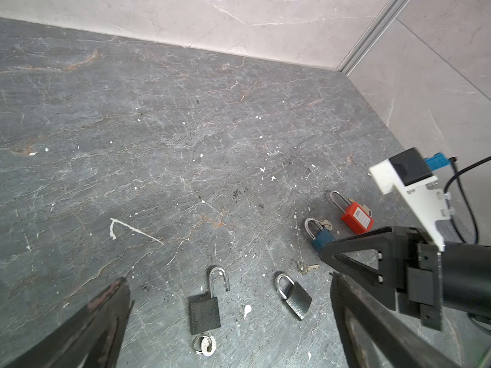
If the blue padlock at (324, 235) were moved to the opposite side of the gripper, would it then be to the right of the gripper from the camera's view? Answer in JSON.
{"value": "no"}
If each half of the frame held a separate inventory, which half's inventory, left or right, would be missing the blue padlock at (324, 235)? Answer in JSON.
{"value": "left"}
